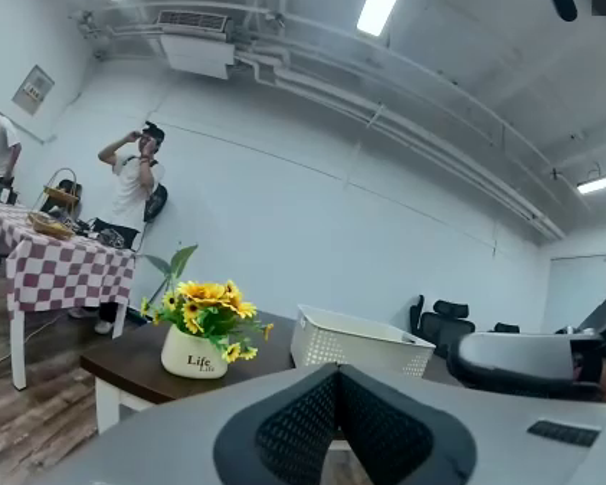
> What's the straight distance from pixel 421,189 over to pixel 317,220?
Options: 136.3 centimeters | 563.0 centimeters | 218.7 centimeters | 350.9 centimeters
136.3 centimeters
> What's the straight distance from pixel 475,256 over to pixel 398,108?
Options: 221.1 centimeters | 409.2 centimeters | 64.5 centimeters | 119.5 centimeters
221.1 centimeters
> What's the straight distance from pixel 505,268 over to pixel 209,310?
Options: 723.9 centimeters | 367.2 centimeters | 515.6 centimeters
367.2 centimeters
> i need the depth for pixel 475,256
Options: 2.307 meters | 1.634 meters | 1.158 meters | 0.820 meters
2.307 meters
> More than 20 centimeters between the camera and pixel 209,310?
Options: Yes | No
Yes
